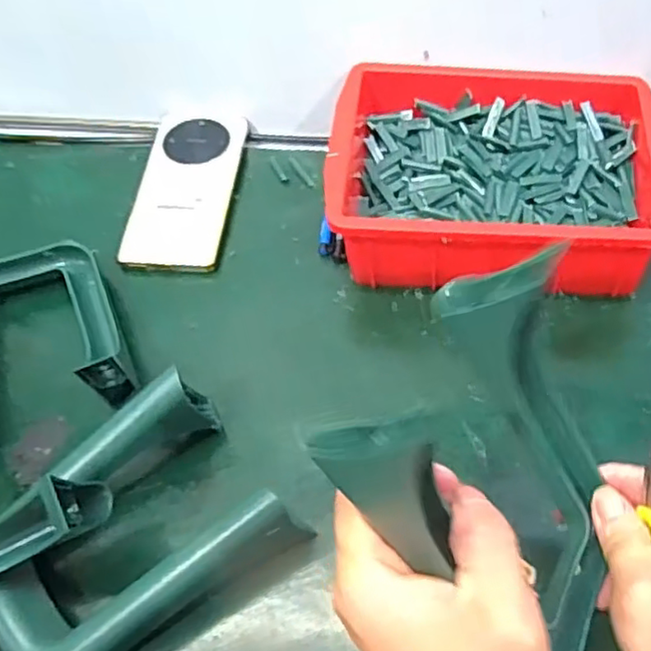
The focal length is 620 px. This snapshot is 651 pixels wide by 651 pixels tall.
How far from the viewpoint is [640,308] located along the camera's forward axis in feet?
1.476

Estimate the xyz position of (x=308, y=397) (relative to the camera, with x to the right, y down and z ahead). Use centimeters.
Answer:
(-0.8, 5.5, 45.1)

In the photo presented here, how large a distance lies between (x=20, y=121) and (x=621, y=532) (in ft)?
2.095

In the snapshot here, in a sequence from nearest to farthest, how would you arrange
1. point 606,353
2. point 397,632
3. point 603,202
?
point 397,632 < point 606,353 < point 603,202

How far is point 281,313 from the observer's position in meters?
0.494

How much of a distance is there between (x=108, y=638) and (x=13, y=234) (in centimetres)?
36.4

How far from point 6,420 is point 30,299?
9.5 cm

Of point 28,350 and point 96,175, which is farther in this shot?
point 96,175

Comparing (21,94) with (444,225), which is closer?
(444,225)

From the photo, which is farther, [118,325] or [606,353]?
[118,325]

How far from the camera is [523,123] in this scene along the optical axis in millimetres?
519

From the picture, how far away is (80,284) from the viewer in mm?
515

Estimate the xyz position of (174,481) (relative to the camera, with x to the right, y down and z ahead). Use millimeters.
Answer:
(-93, 105, 420)

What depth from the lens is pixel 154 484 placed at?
0.422 meters

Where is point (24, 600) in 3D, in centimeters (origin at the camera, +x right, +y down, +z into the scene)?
(-15.9, 15.4, 36.2)

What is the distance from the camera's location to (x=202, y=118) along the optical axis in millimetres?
602

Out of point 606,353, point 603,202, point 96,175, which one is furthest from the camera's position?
point 96,175

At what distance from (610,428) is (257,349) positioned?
263mm

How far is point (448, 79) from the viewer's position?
0.543 metres

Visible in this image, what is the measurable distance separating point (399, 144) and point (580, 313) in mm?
211

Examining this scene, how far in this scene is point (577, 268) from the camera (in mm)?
451

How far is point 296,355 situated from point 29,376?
7.22 inches

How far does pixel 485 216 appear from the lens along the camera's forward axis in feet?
1.626
